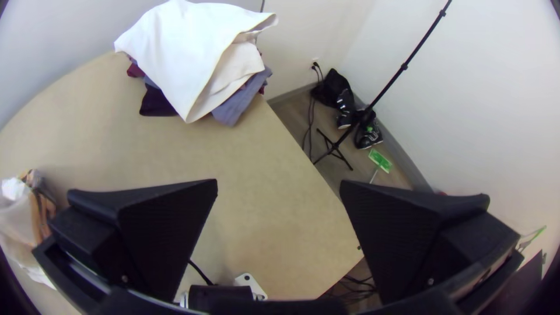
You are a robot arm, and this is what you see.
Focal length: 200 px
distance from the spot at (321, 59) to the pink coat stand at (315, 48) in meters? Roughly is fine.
I don't see the pink coat stand anywhere in the frame.
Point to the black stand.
(379, 96)
